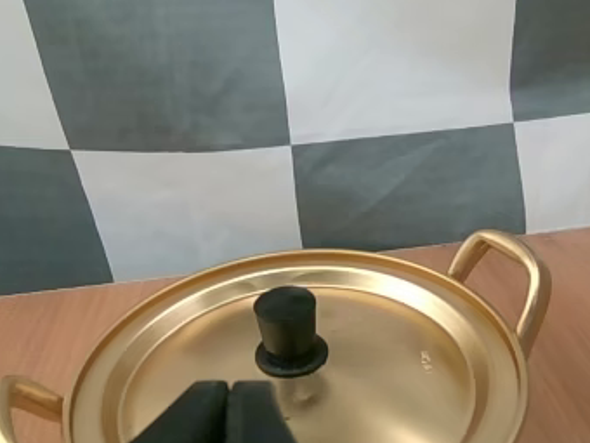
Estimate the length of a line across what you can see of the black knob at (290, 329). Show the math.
True size: about 3.2 cm
Edge pixels: (289, 287), (292, 375)
Size in the image = sqrt((292 - 289)^2 + (375 - 287)^2) = 88 px
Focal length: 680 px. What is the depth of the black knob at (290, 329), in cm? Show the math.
Distance from the camera = focal length * true size / size in the image = 680 * 3.2 / 88 = 24.7 cm
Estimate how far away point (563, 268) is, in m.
0.43
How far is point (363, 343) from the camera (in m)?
0.27
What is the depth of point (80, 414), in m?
0.24
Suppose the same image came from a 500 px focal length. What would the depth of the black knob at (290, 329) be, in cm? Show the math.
Distance from the camera = focal length * true size / size in the image = 500 * 3.2 / 88 = 18.2 cm
